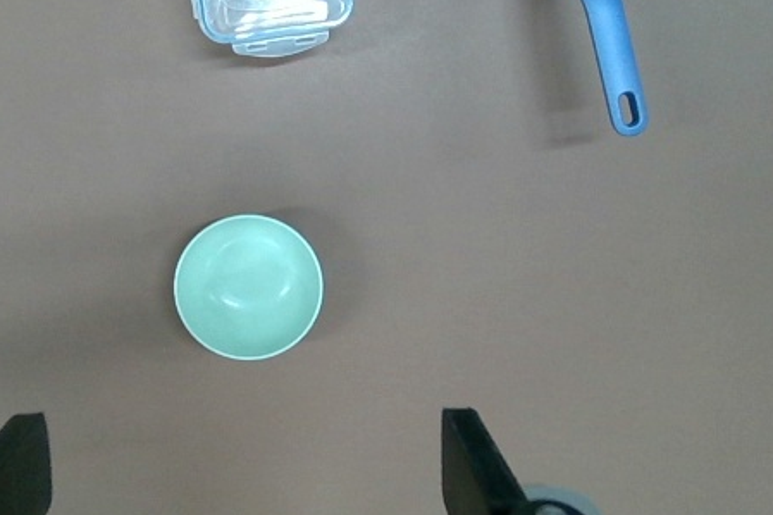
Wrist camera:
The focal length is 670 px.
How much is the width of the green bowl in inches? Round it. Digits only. 5
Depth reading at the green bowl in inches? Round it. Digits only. 25
